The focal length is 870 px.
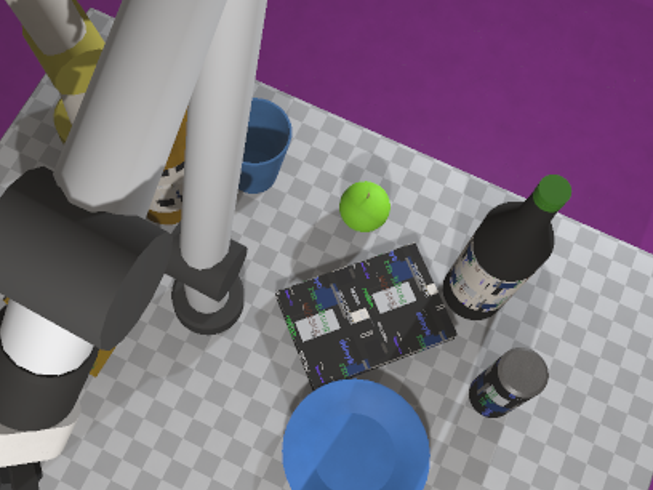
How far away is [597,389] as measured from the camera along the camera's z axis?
104.7 cm

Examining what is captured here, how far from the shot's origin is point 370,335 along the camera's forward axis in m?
1.027

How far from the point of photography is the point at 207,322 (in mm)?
997

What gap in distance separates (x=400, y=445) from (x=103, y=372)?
354 millimetres

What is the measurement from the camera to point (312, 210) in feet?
3.597

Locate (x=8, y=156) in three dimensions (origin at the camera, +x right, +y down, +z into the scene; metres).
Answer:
(-0.404, -0.113, 1.086)

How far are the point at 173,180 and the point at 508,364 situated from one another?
410 mm

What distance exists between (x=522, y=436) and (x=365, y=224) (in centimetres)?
30.5

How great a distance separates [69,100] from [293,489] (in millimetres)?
511

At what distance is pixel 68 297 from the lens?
1.270 ft

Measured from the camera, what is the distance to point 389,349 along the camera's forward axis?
3.356 ft

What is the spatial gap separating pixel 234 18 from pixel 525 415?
0.643m

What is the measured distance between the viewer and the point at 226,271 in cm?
86.6

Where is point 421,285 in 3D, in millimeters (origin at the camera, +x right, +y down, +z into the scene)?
(114, 49, 1055)

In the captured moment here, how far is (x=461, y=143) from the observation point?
212.0 cm

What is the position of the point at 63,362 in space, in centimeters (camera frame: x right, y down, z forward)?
(-13.6, 6.1, 44.4)

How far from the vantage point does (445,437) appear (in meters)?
1.011
